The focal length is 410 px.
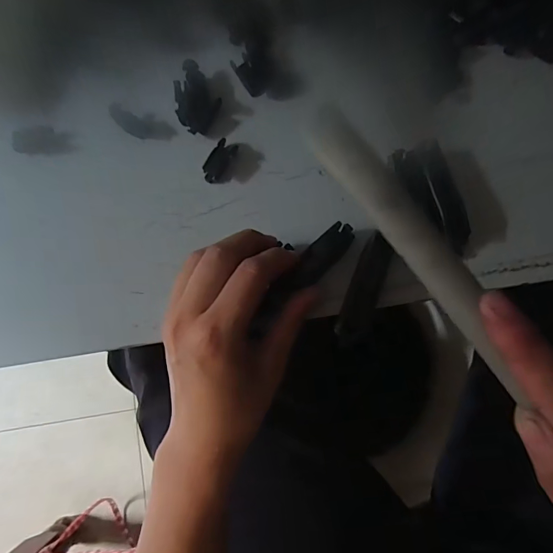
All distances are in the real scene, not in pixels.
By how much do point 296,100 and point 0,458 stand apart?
0.862m

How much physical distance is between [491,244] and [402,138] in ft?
0.289

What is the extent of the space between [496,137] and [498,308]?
0.557ft

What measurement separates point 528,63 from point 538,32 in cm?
2.5

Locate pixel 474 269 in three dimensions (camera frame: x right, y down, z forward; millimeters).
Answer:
(126, -4, 262)

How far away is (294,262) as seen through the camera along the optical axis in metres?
0.244

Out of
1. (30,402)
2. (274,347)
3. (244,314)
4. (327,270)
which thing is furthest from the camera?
(30,402)

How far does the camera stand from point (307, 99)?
28.3cm

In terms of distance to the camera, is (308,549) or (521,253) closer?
(521,253)

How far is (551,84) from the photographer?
10.83 inches

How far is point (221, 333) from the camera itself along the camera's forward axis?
198 millimetres

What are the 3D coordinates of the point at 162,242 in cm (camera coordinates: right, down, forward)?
(-7.5, -2.3, 27.0)

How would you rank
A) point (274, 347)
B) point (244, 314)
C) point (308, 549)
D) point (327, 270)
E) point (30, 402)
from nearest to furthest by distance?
point (244, 314)
point (274, 347)
point (327, 270)
point (308, 549)
point (30, 402)

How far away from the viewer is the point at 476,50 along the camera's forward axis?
28.1 cm

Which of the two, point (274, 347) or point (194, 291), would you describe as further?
point (274, 347)

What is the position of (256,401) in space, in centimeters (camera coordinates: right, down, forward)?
(-1.1, 6.8, 22.3)

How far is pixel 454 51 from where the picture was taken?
277 millimetres

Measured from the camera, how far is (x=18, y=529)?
2.484ft

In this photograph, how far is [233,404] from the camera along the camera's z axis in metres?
0.215

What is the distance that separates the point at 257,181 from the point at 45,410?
0.769 meters

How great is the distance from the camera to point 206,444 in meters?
0.216

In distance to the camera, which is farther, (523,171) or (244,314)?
(523,171)

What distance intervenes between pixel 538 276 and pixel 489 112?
113 mm
